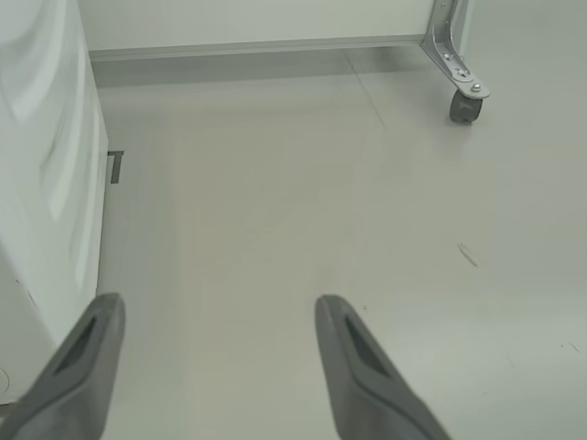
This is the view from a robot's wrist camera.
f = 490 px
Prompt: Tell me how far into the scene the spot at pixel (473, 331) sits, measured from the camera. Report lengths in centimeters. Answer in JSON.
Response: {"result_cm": 55.8}

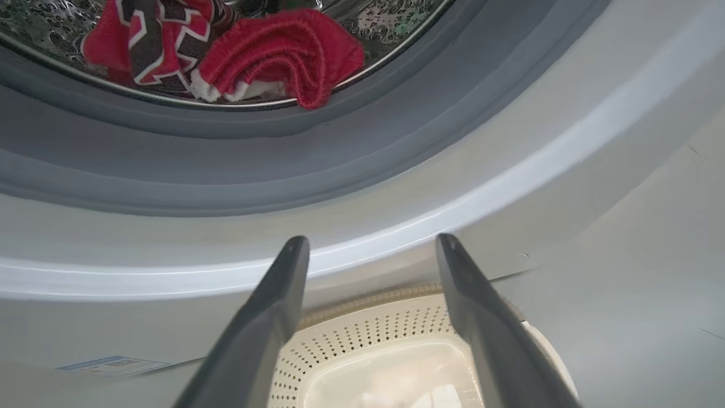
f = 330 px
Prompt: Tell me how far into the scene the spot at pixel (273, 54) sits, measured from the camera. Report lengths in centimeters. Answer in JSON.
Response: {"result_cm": 17.5}

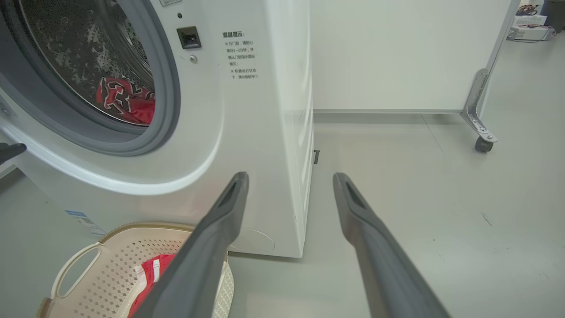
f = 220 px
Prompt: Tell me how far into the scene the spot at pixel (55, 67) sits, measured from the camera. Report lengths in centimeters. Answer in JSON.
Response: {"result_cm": 35.9}

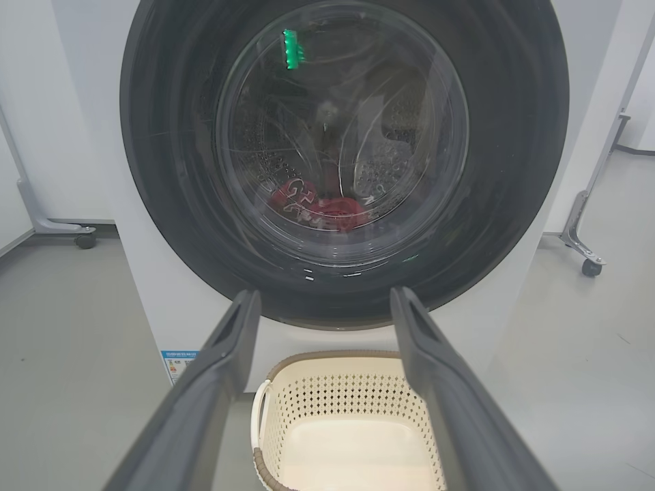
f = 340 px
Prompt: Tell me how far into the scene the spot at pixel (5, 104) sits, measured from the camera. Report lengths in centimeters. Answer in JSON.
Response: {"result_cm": 83.2}

